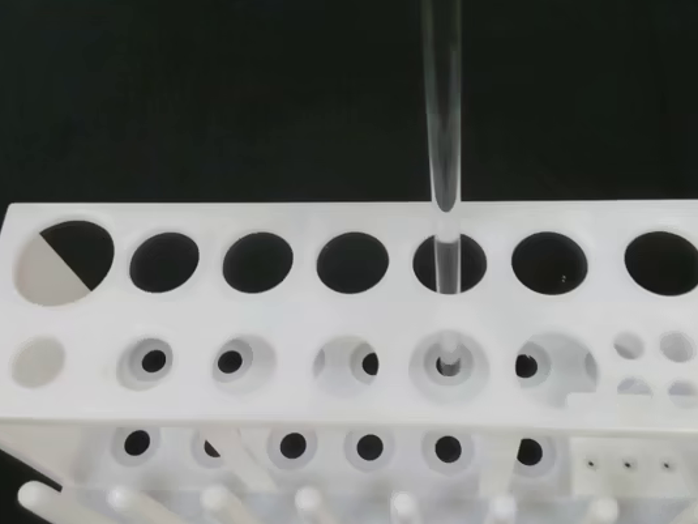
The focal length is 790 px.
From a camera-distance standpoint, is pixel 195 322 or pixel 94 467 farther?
pixel 94 467

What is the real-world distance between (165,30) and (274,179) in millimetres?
111

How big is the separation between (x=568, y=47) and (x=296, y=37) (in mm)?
131

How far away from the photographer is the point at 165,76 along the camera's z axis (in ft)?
1.285

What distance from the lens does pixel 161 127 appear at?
0.377 m

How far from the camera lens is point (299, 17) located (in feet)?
1.318

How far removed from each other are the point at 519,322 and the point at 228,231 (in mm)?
91

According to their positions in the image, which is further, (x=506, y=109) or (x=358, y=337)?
(x=506, y=109)

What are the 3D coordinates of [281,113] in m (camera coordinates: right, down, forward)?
(-0.032, -0.070, 0.374)

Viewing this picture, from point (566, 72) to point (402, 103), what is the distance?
7.7 cm

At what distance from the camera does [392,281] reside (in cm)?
23.0

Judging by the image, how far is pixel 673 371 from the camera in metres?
0.208

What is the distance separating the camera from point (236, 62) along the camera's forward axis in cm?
39.2

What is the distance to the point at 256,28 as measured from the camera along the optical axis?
40.1 cm

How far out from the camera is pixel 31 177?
370 millimetres

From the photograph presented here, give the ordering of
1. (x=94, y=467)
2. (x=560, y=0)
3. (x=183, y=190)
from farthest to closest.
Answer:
(x=560, y=0)
(x=183, y=190)
(x=94, y=467)

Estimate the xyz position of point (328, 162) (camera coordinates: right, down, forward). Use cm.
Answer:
(-0.9, -4.5, 35.7)

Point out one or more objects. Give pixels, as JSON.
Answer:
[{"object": "glass rod", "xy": [444, 141]}]
